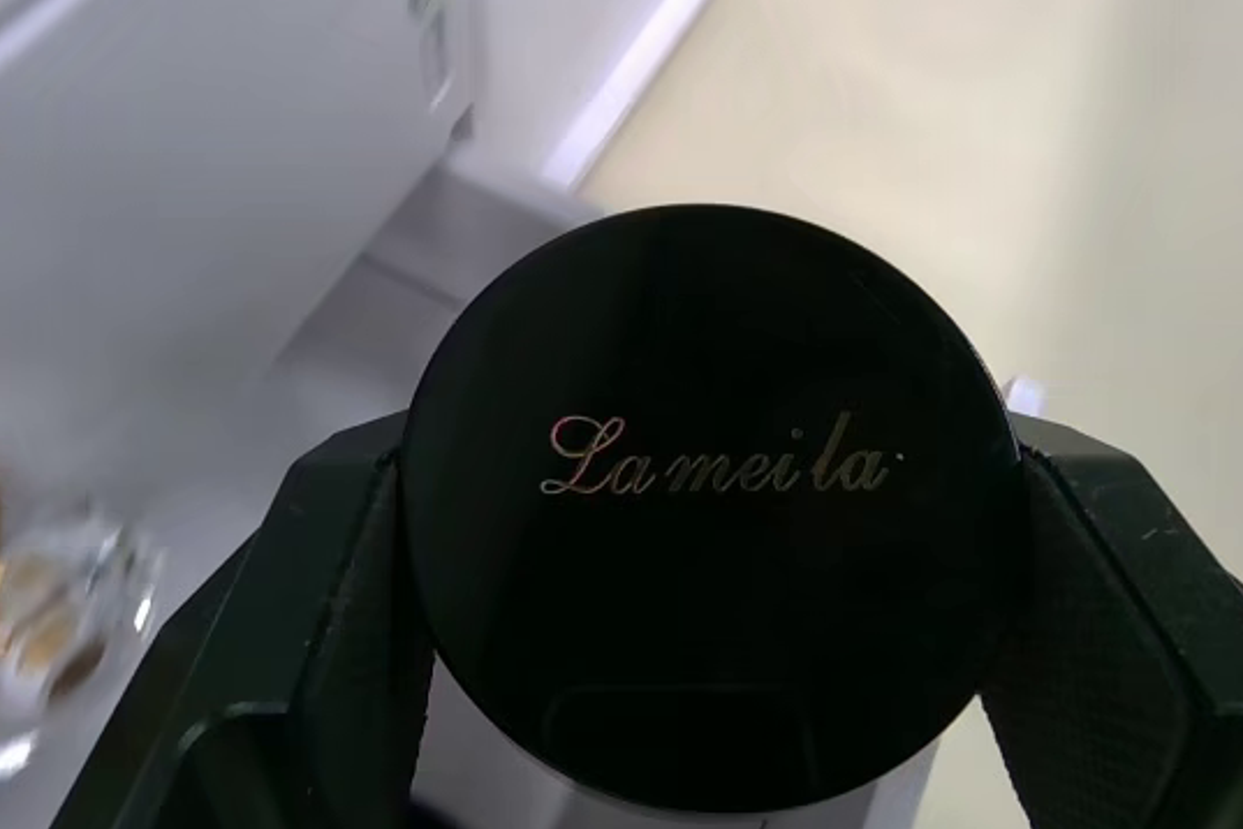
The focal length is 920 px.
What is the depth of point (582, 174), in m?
0.21
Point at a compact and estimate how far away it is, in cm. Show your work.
Pixel: (714, 499)
Endpoints: (407, 534), (1021, 487)
Size in the image = sqrt((1021 - 407)^2 + (534 - 487)^2) = 616 px
Actual size: about 5.1 cm
Distance = focal length * actual size / size in the image = 920 * 5.1 / 616 = 7.6 cm
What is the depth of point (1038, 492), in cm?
7.4
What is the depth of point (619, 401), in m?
0.07
